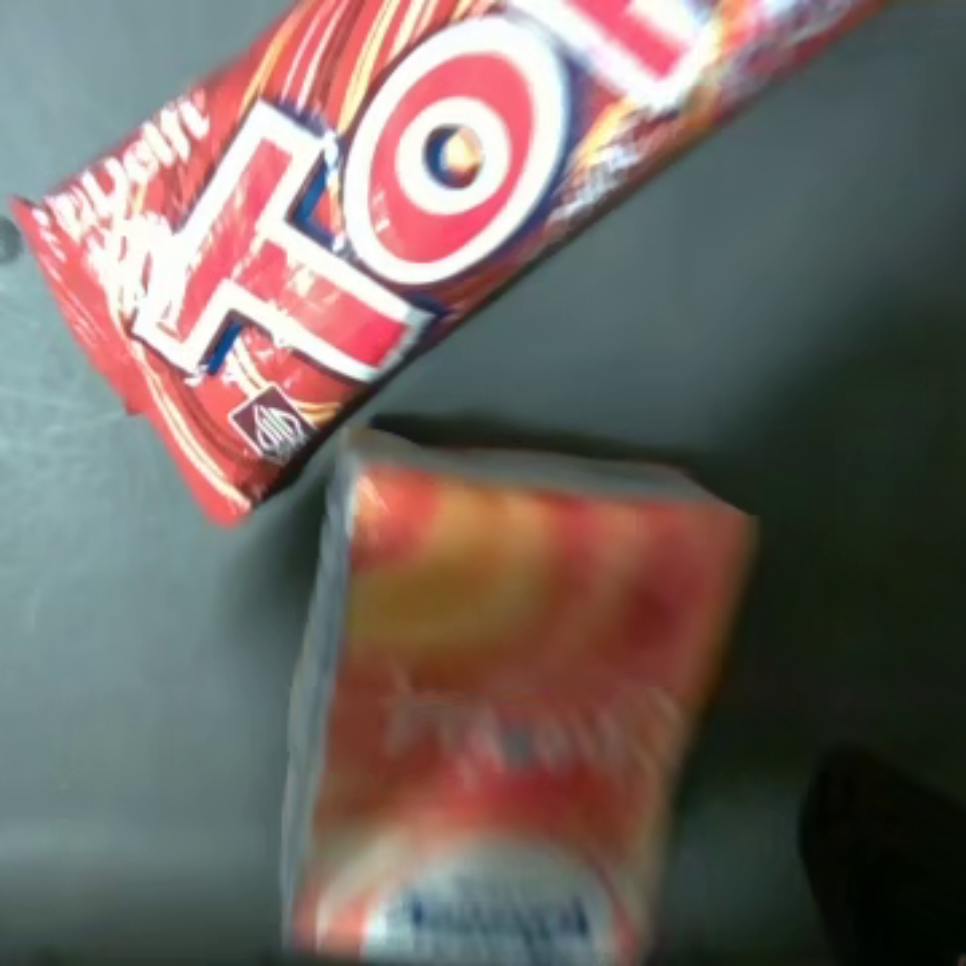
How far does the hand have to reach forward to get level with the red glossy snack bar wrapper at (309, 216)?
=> That'd be 0.050 metres.
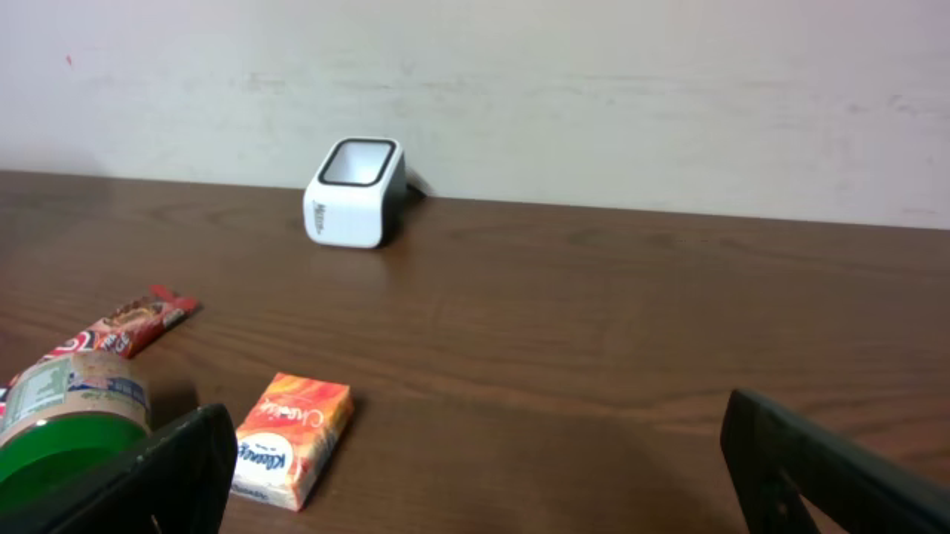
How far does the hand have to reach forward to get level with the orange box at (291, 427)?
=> That'd be 0.137 metres.
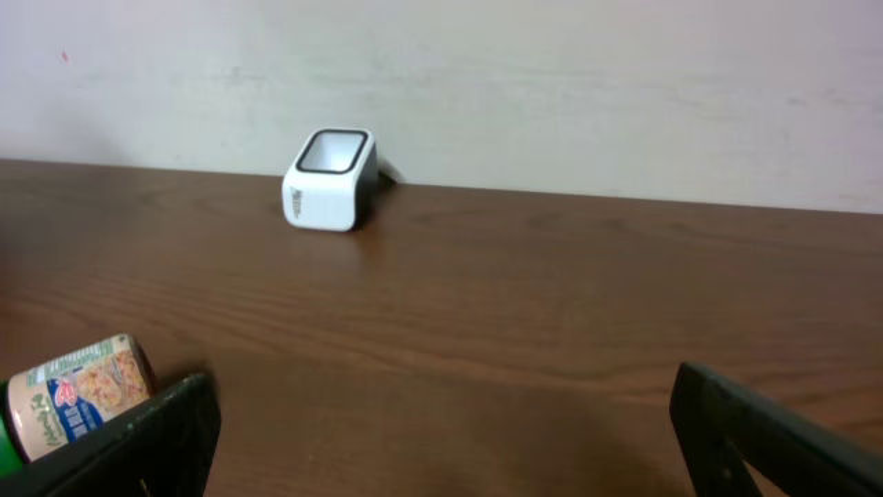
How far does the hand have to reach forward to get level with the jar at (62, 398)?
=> That'd be 0.109 metres.
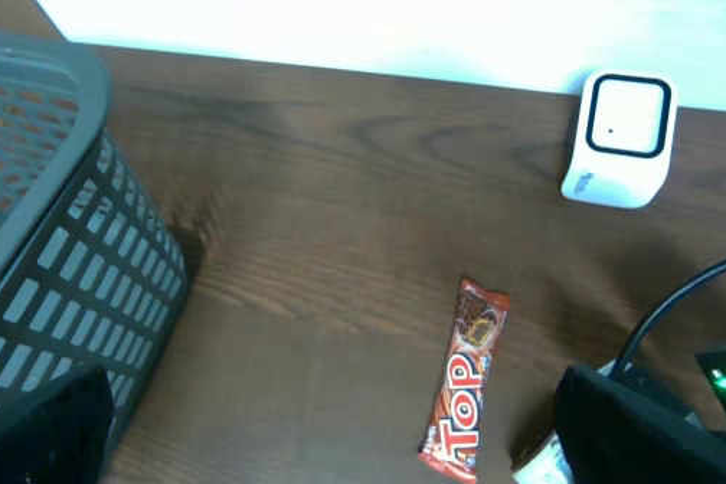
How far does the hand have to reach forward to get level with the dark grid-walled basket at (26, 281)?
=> That'd be 0.162 metres.
